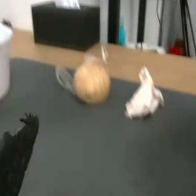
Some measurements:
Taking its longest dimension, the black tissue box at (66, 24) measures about 22.8 centimeters.
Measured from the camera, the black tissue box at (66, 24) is 70.3 centimeters away.
